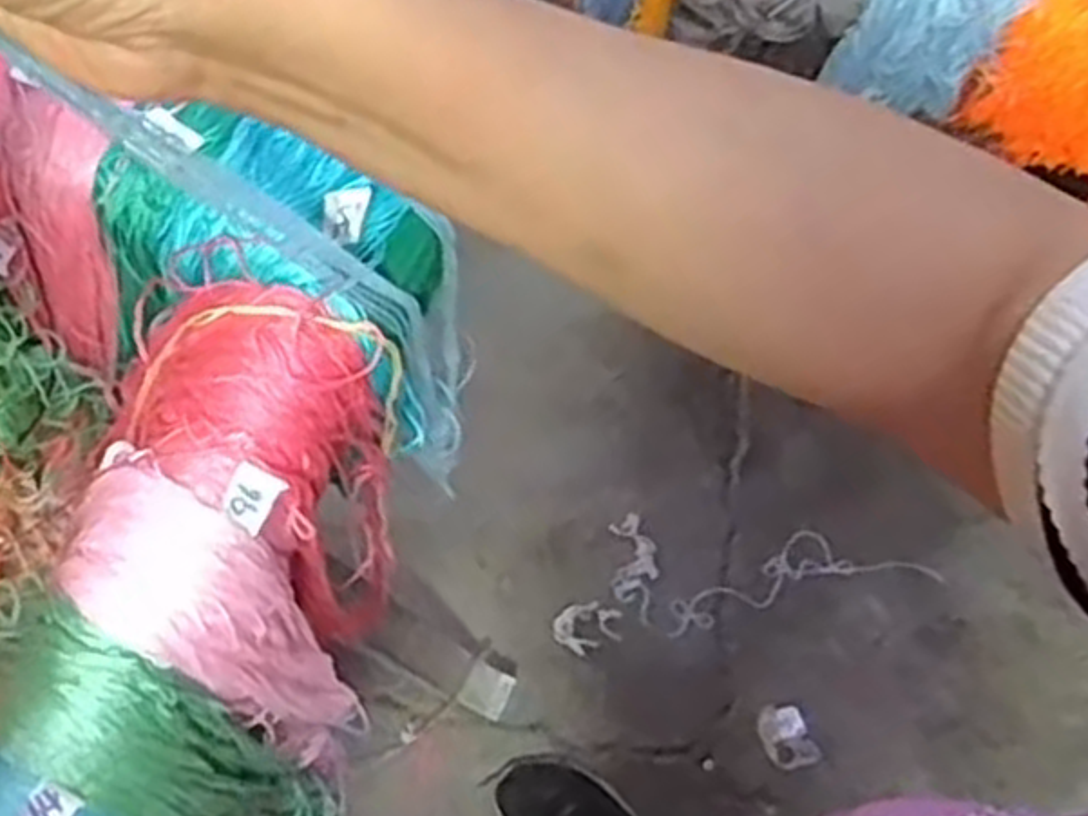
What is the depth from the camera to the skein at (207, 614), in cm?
51.4
